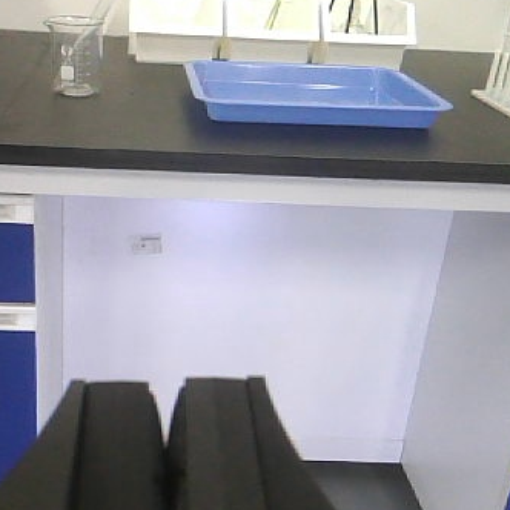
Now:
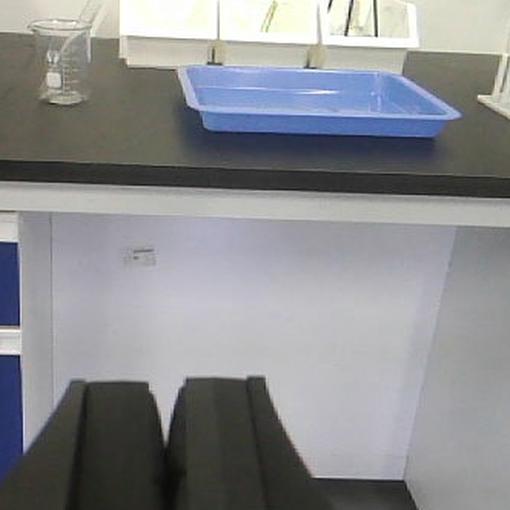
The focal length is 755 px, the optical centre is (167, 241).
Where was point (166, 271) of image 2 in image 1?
[172, 258]
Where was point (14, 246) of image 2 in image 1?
[30, 227]
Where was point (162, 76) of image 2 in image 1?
[169, 70]
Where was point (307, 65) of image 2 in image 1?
[310, 61]
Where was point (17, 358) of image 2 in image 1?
[32, 334]
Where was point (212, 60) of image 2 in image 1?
[218, 56]
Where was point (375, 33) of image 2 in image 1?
[375, 30]
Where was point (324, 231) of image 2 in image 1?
[325, 220]
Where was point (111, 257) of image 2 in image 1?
[120, 244]
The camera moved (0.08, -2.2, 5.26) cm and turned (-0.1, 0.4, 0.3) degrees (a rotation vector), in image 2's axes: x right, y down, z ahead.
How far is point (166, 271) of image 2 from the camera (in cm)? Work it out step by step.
In image 1: (172, 258)
Lens distortion: small
With the camera's turn undone = (172, 258) rotated by (0.1, -0.4, -0.3) degrees = (167, 257)
Disparity in y = 257 - 271 = -14 px
Pixels from centre = 257 - 241 = 16 px
Depth = (focal length * move down - pixels from centre * move ahead) / disparity = (755 * (-2.2) - 16 * 5.26) / (-14) = (-1661 - 84.16) / (-14) = -1745.16 / (-14) = 124.7 cm
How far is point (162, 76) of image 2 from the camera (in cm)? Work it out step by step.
In image 1: (169, 70)
Lens distortion: small
With the camera's turn undone = (169, 70) rotated by (0.1, -0.4, -0.3) degrees = (163, 69)
Disparity in y = 69 - 76 = -7 px, too small to triangulate
Estimated depth: about 116.4 cm
